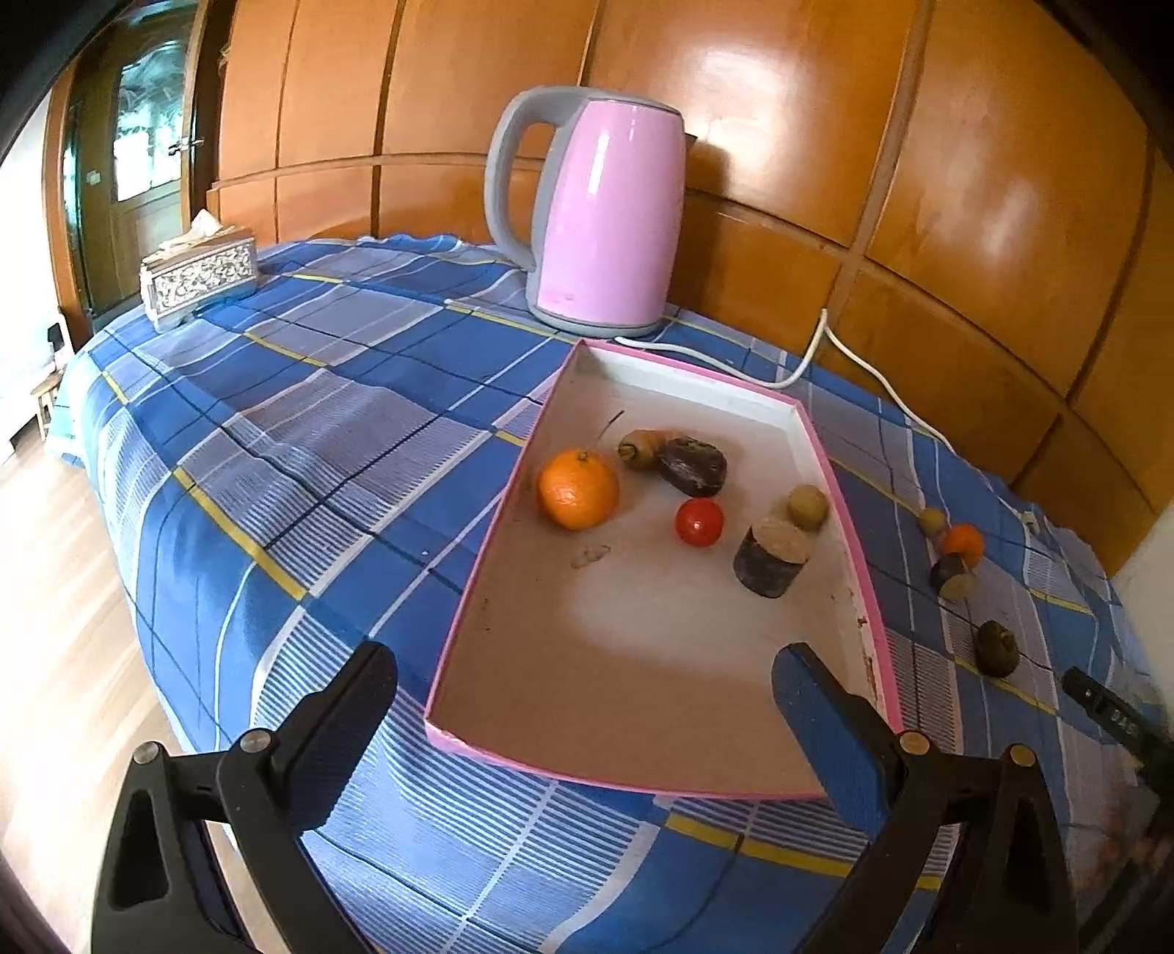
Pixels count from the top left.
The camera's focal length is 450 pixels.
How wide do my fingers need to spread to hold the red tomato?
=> Looks like 2.5 centimeters.
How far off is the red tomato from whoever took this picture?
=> It's about 21.4 centimeters away.
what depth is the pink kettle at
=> Roughly 32.2 centimeters.
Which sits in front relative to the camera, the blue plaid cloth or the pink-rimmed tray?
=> Going with the pink-rimmed tray.
